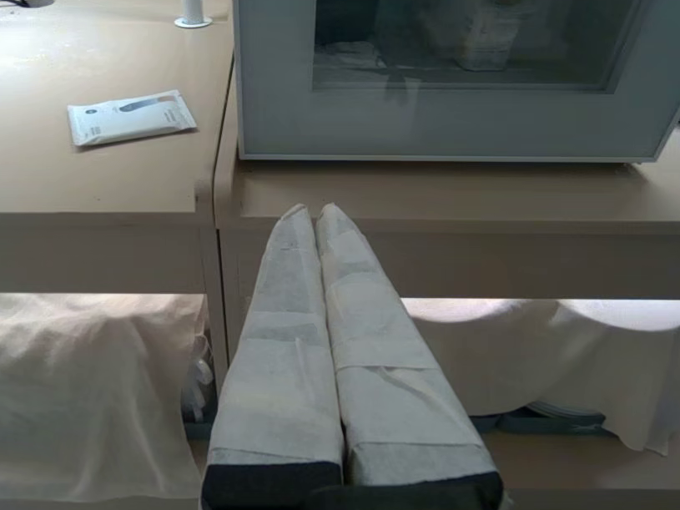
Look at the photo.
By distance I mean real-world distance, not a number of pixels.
The distance separating point (x=74, y=496) and point (x=601, y=181) is roughly 76.9 cm.
Point (x=601, y=181) is at a depth of 52.9 cm.
The distance from the camera to point (x=502, y=189) is 50.6 cm.
The real-world distance between point (x=502, y=189) and point (x=72, y=106) is approximately 44.7 cm.
The difference in camera distance, point (x=74, y=496) minus point (x=315, y=78), is 29.4 cm.
The camera sees point (x=46, y=321) at a depth of 71.4 cm.
Ranking point (x=72, y=106) and point (x=346, y=53) by depth, the farther comes out as point (x=72, y=106).
